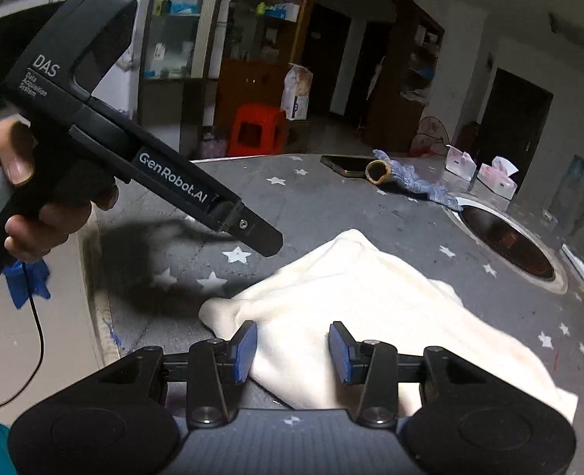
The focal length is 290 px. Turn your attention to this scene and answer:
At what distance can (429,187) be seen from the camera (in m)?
0.455

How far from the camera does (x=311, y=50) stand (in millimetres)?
4100

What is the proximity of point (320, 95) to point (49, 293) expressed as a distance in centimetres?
477.6

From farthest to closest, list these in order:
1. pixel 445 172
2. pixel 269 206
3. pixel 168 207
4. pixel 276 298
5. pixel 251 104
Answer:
pixel 251 104 > pixel 445 172 > pixel 269 206 > pixel 168 207 > pixel 276 298

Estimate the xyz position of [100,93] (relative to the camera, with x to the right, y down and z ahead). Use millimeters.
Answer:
(-1212, -950, 1393)

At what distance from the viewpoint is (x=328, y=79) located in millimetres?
4504

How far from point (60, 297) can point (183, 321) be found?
1.202m

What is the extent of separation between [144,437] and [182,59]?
180.0 centimetres

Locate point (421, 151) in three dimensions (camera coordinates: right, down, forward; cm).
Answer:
(177.1, -120.2, 360.0)

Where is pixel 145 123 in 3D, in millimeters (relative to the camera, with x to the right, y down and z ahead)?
(-923, -742, 1580)

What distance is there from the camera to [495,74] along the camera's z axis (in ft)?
11.004

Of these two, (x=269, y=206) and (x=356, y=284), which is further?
(x=269, y=206)

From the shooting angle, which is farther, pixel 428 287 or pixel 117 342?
pixel 428 287

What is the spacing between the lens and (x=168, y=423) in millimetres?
46

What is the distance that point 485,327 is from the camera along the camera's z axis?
181mm

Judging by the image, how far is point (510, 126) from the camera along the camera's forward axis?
136.71 inches

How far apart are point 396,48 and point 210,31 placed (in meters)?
2.909

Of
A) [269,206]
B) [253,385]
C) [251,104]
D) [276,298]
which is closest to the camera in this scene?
[253,385]

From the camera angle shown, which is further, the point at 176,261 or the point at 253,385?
the point at 176,261

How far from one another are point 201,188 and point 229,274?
10.7 centimetres

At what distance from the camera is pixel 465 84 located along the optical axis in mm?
3197

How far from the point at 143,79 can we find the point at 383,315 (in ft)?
5.552

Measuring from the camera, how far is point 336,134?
12.882ft
